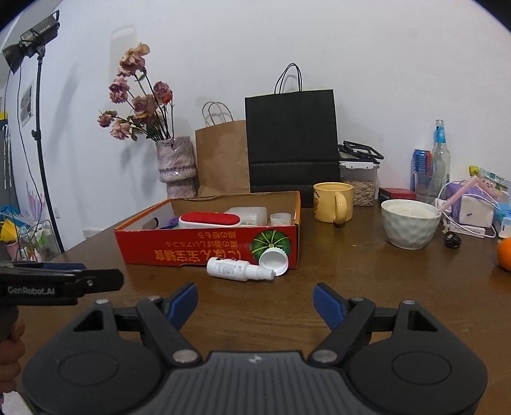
To bring the yellow mug toward the white tube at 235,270, should the gripper drag it leftward in the image? Yes
If objects are stored in an array ordered by image column, with index 0 at the left, which gets index 0: the white tube or the yellow mug? The white tube
To centre the white bowl at 410,222 by trimming the frame, which side should I trim, left or right? Left
Which side of the photo, bottom or top, should a crop start from so that the yellow mug disappears before the white tube? Top
If air were blown at the white bowl at 410,222 from the photo's middle outward, which way would the white bowl at 410,222 be pushed, right or left? Right
